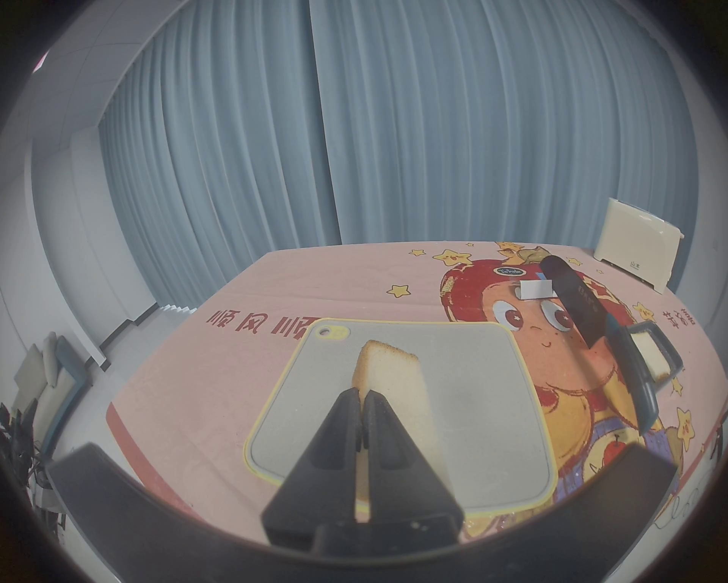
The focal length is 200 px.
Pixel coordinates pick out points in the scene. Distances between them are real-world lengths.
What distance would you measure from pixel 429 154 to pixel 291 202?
72.4cm

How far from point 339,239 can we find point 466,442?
40.78 inches

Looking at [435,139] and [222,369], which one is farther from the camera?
[435,139]

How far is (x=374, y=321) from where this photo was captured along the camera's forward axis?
0.256 m

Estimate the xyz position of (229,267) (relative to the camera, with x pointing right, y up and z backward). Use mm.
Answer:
(-1060, 197, -1361)

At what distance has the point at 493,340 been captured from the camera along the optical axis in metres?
0.197

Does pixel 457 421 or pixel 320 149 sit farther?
pixel 320 149

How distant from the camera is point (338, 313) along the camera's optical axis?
284 millimetres

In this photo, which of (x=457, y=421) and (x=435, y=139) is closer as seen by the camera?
(x=457, y=421)

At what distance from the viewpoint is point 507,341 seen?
0.628ft

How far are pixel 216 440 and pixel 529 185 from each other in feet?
4.147

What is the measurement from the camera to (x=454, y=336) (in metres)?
0.213

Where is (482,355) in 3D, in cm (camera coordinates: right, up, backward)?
(12.5, -6.7, -18.4)

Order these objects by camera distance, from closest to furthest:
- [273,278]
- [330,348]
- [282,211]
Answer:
[330,348]
[273,278]
[282,211]

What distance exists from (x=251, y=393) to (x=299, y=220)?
1.004 m

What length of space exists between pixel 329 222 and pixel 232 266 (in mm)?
932

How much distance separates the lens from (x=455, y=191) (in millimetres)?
794

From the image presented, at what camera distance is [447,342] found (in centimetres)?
20.8

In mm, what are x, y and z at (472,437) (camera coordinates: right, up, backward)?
(85, -114, -121)

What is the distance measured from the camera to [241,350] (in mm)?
239

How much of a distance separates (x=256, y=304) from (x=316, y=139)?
0.850m

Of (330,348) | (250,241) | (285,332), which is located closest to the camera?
(330,348)

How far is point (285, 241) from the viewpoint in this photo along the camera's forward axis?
1137mm
